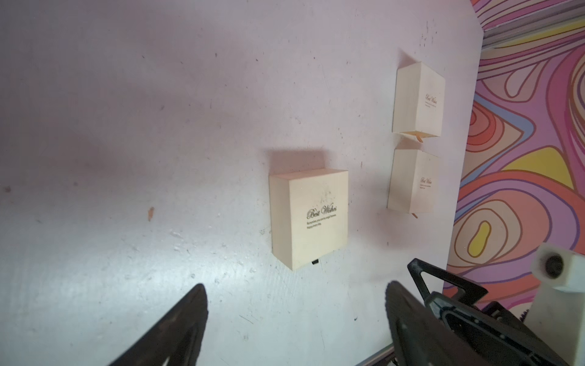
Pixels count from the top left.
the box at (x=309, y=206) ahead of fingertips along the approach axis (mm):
100
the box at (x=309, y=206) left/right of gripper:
right
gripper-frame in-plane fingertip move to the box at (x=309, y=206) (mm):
15 right / 20 down
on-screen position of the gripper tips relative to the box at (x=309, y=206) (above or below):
below
